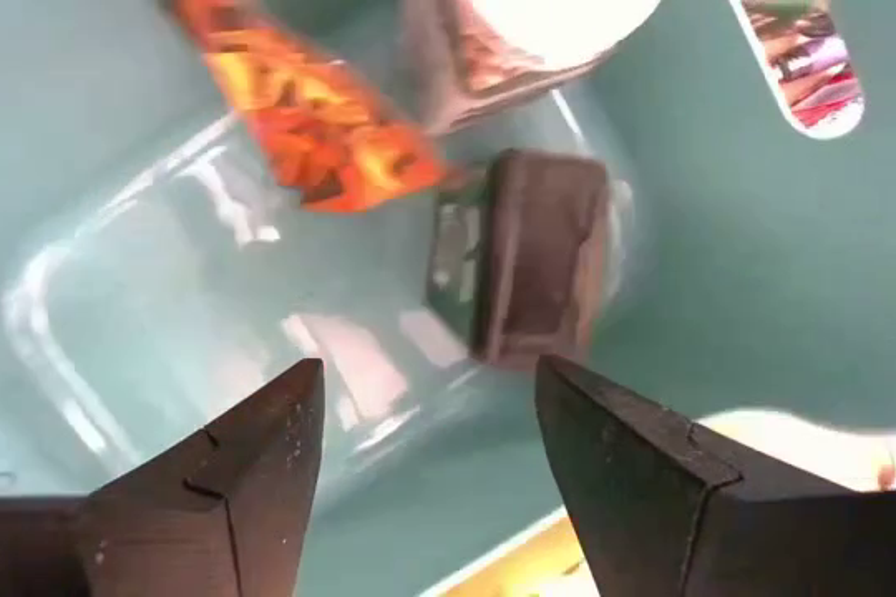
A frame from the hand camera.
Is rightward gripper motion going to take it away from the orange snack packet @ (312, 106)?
yep
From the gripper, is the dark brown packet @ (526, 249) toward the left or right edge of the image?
right
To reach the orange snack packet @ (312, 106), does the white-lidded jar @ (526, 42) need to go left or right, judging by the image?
left
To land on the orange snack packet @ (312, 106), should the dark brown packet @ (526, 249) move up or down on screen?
up
